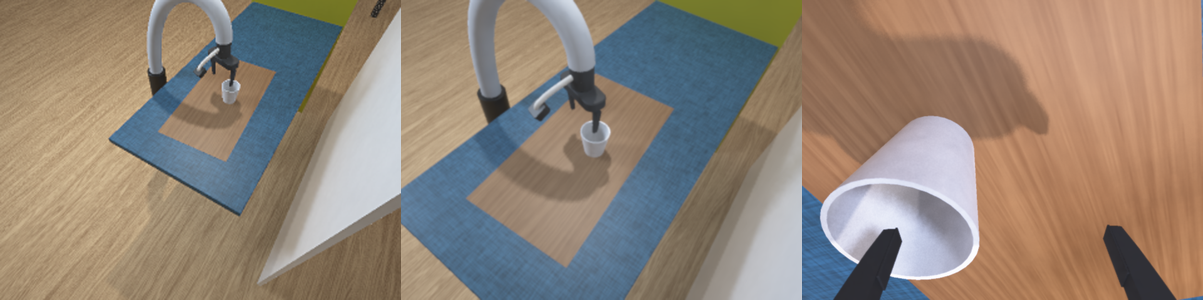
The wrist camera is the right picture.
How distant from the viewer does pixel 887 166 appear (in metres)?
0.129

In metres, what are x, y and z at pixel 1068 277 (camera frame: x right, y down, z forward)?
(0.073, 0.141, 0.303)

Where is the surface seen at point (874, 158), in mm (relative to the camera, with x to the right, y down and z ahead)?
(-67, 4, 142)

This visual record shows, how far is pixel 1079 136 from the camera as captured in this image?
19.9 cm

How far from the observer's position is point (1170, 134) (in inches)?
7.68

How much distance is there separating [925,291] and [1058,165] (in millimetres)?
238

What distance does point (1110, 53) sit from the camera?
0.164m

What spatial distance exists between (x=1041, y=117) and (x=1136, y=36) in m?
0.074

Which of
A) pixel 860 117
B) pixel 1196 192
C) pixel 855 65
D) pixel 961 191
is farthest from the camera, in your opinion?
pixel 1196 192

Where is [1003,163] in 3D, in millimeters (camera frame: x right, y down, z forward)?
(1, 10, 214)

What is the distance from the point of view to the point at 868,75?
17.7cm

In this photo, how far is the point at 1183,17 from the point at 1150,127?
7.1cm

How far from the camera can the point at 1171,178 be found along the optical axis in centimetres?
21.8

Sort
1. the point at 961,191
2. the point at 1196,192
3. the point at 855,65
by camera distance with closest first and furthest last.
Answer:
the point at 961,191 < the point at 855,65 < the point at 1196,192

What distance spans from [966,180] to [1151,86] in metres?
0.130

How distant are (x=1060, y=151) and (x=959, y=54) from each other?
9.9 centimetres

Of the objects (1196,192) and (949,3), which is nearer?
(949,3)

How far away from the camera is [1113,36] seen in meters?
0.159

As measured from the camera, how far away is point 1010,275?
0.995 ft

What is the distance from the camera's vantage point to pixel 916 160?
136 mm

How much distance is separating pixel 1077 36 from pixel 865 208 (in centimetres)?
16.3

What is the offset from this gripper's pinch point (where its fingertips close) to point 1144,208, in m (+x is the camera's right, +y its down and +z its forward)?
(0.123, 0.009, 0.099)

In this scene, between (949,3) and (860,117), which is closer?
(949,3)

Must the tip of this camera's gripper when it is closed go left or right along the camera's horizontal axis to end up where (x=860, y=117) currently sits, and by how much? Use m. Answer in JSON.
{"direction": "left", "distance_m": 0.101}

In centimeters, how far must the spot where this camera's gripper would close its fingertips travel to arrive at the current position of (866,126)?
12.9
